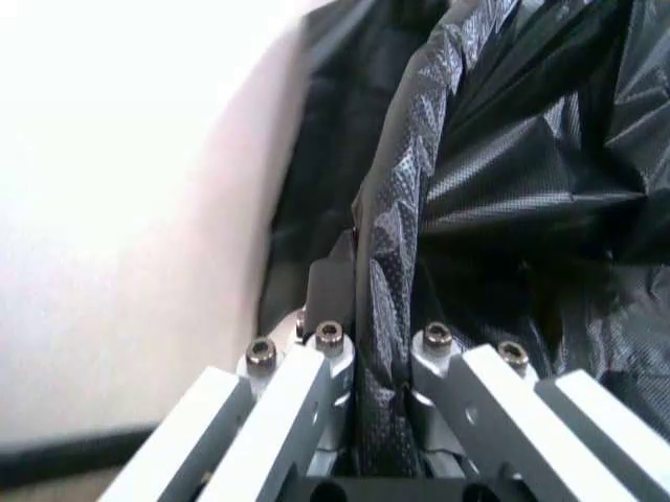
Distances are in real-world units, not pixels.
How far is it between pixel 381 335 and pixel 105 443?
497 millimetres

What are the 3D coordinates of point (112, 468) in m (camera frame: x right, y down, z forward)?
(-0.297, 0.218, 0.454)

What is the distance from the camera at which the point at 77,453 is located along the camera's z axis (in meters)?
0.427

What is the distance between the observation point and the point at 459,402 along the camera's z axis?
0.079 m

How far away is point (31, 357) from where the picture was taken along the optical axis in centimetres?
36.0

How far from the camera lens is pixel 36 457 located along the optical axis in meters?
0.405

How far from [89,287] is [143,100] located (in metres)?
0.163

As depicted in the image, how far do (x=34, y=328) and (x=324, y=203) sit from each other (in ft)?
1.060

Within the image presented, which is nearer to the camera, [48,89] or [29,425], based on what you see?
[48,89]

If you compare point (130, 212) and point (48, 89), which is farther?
point (130, 212)

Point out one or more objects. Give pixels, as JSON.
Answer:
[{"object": "garbage bag", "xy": [503, 168]}]

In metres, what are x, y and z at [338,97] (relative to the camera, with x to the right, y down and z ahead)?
(0.006, -0.118, 0.344)

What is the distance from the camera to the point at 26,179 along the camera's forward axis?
0.300 meters

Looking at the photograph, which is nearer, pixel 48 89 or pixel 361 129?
pixel 48 89

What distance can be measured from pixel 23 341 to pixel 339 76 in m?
0.385

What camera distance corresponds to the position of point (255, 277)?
45.0 centimetres

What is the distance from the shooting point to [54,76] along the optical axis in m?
0.282

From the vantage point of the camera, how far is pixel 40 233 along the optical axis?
320 mm
